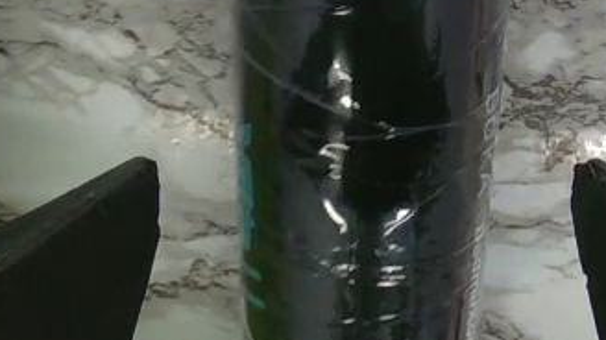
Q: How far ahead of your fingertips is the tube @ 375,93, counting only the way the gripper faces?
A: 1.6 cm.
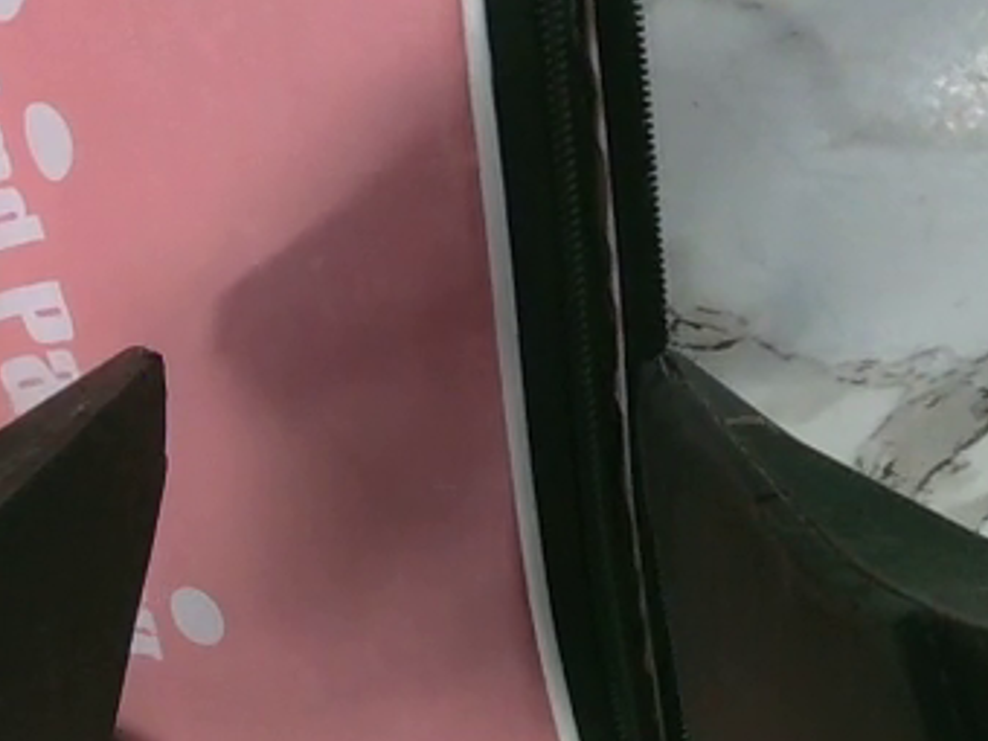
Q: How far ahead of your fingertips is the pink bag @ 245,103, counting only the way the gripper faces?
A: 3.3 cm.
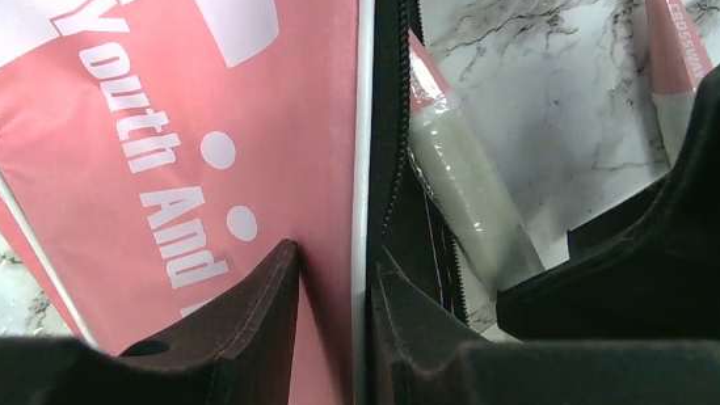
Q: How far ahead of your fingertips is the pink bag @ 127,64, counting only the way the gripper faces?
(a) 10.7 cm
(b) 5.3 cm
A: b
